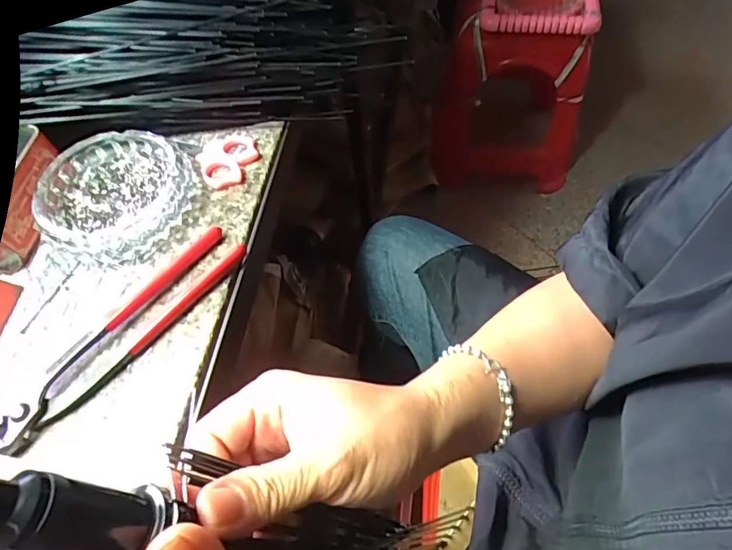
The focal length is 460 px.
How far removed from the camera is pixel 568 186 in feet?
4.51

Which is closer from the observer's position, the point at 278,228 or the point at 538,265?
the point at 278,228

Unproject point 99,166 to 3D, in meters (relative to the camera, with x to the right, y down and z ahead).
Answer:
(-0.235, -0.096, 0.410)

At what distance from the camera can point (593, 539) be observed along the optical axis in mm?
245

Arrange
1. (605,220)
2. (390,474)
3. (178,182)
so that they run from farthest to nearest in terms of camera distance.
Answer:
(178,182) > (605,220) > (390,474)

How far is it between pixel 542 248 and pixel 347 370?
2.230 feet

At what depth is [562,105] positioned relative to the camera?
114.1 cm

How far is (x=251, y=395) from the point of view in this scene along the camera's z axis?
8.01 inches

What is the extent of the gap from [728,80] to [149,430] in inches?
101.12

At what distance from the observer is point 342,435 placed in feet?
0.61

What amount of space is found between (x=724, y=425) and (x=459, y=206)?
1179 millimetres

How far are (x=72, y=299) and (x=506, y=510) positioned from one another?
0.36m

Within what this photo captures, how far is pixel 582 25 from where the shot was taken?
914 mm

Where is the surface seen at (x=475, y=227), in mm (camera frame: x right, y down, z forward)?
(318, -137, 1353)

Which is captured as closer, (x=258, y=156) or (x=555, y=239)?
(x=258, y=156)

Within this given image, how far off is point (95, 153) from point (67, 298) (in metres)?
0.14

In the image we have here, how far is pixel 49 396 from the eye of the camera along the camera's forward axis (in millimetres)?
317

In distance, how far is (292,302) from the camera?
106.0 cm

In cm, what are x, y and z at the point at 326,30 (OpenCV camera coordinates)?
(-3.7, -23.2, 44.0)

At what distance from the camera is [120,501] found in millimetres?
132

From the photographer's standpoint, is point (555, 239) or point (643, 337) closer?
point (643, 337)

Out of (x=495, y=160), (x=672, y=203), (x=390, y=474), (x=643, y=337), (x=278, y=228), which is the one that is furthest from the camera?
(x=495, y=160)

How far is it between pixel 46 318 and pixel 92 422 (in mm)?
100
